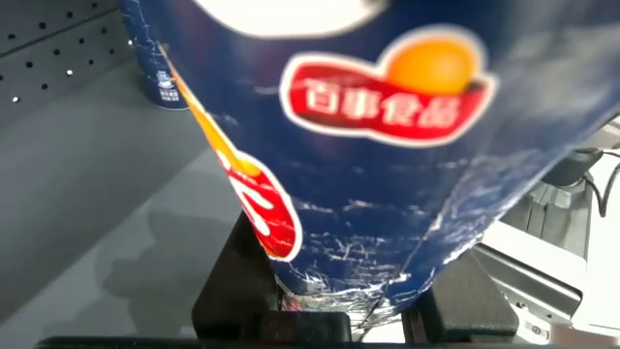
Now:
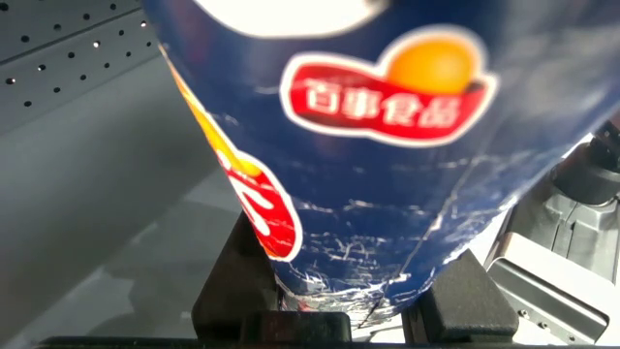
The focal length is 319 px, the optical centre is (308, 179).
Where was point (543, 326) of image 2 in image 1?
[521, 305]
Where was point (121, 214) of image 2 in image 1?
[91, 222]
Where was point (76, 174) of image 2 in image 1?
[43, 185]
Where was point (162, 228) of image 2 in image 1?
[133, 232]
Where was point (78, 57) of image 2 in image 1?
[41, 68]
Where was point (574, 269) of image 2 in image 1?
[550, 250]
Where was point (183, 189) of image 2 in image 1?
[154, 193]
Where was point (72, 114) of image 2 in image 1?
[37, 126]
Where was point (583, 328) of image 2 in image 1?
[559, 304]
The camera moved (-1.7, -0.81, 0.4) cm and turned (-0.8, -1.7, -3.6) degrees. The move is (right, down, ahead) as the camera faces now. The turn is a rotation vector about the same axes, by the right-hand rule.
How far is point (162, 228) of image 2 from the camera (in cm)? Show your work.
In image 1: (133, 232)
Lens distortion: small
With the camera's turn undone = (133, 232) rotated by (0.8, 1.7, 3.6) degrees = (143, 216)
Disparity in x = 143 - 162 = -19 px
Pixels from centre = 143 - 308 = -165 px
Depth = (focal length * move right - pixels from centre * move ahead) / disparity = (319 * (-1.7) - (-165) * 0.4) / (-19) = (-542.3 - (-66)) / (-19) = -476.3 / (-19) = 25.1 cm
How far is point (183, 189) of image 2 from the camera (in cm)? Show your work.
In image 1: (154, 193)
Lens distortion: small
With the camera's turn undone = (154, 193) rotated by (0.8, 1.7, 3.6) degrees = (165, 179)
Disparity in x = 165 - 183 = -18 px
Pixels from centre = 165 - 308 = -143 px
Depth = (focal length * move right - pixels from centre * move ahead) / disparity = (319 * (-1.7) - (-143) * 0.4) / (-18) = (-542.3 - (-57.2)) / (-18) = -485.1 / (-18) = 27.0 cm
